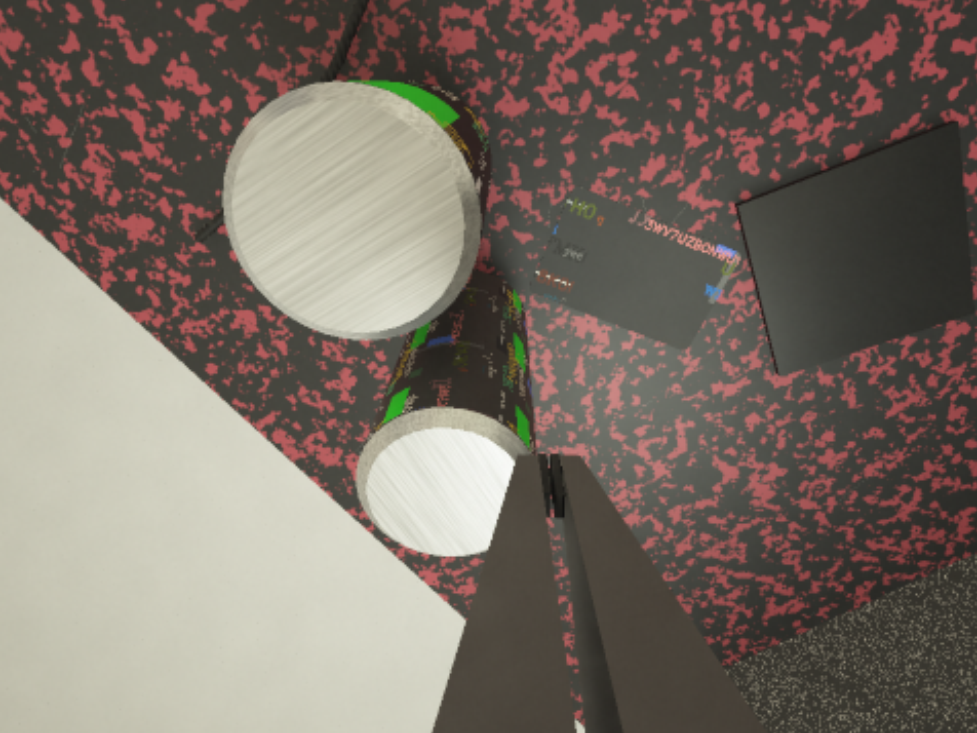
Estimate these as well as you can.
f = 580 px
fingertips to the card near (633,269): 2.0 in right, then 0.3 in up, then 6.0 in forward
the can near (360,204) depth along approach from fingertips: 1.2 in
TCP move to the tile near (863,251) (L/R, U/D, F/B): 6.0 in right, then 0.7 in up, then 5.9 in forward
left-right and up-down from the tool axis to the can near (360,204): 1.8 in left, then 2.2 in up
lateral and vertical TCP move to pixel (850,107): 5.3 in right, then 3.1 in up
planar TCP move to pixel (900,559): 8.9 in right, then 6.7 in down
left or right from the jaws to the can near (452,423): left
